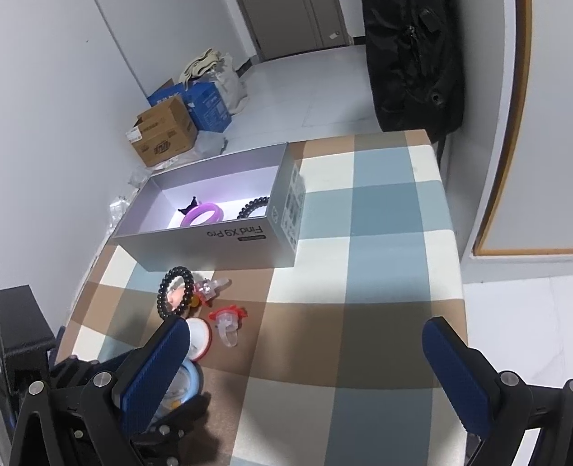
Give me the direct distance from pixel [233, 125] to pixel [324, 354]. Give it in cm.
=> ~150.1 centimetres
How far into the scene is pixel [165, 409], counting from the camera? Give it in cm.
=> ~17.3 centimetres
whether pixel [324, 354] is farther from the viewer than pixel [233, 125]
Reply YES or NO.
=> NO
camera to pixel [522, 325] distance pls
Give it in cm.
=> ~45.0 centimetres
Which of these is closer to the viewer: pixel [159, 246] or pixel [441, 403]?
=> pixel [441, 403]
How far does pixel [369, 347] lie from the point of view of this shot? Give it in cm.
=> ~17.1 centimetres
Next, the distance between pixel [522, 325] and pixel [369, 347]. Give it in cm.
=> ~58.2 centimetres
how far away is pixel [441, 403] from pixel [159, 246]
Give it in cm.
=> ~26.2 centimetres
